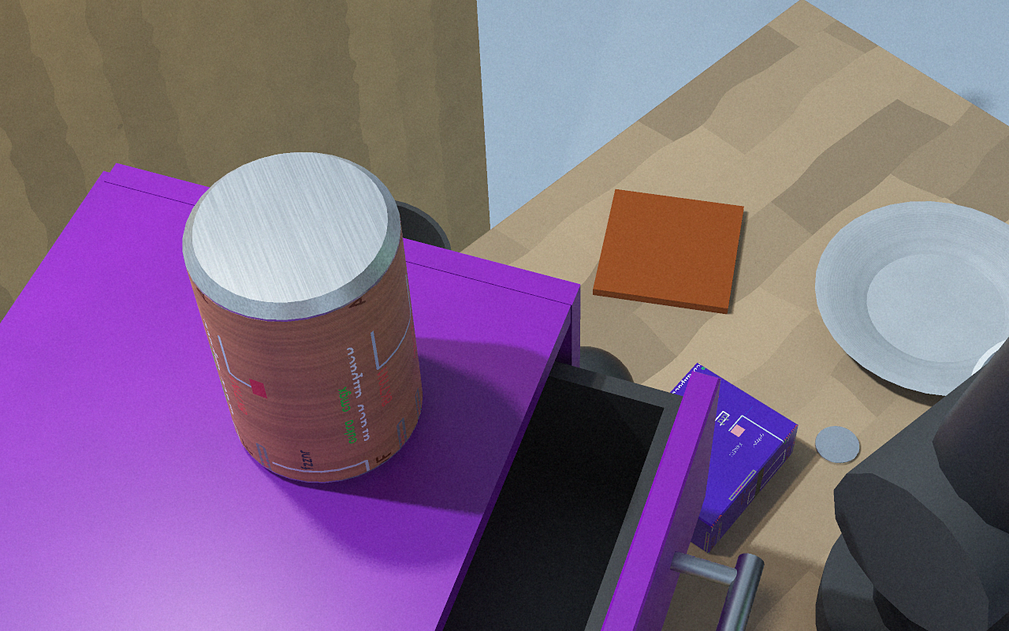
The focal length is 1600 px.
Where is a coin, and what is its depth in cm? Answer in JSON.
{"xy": [837, 445], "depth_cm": 87.5}
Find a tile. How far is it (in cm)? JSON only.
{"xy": [669, 251], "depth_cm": 95.7}
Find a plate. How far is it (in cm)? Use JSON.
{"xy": [917, 292], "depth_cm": 93.4}
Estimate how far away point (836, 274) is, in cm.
93.3
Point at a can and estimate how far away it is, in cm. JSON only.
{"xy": [307, 313], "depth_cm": 51.9}
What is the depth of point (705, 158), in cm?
100.9
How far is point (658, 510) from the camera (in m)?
0.61
